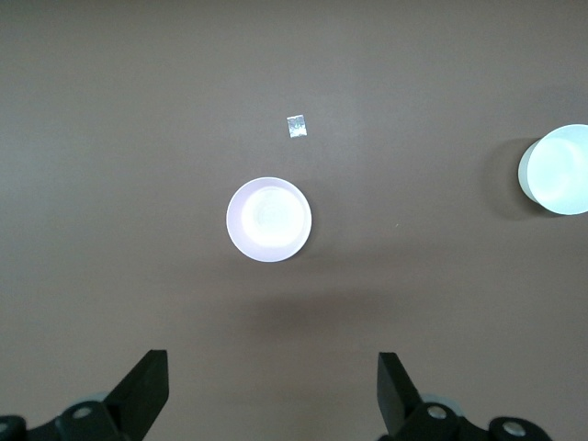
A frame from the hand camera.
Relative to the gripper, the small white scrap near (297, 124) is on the right.
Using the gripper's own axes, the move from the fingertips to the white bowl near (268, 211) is 3.3 centimeters left, 4.8 centimeters up and 38.1 centimeters forward.
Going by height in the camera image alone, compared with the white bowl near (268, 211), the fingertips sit lower.
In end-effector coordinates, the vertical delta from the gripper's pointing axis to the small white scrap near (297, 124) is 17.7 centimeters up.
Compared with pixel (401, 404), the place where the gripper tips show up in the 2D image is higher.
